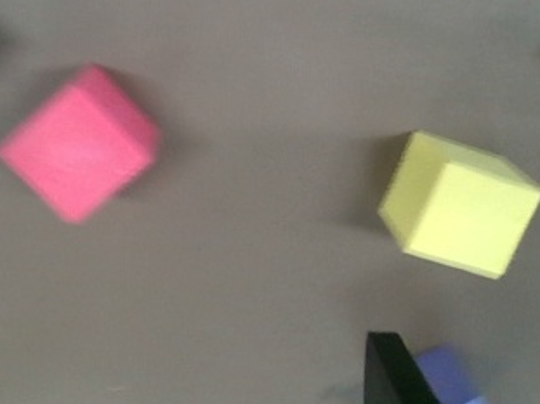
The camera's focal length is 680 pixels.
- the red block at (80, 143) aperture needed (inches): 3.2
- viewer distance to the red block at (80, 143) (inches): 15.0
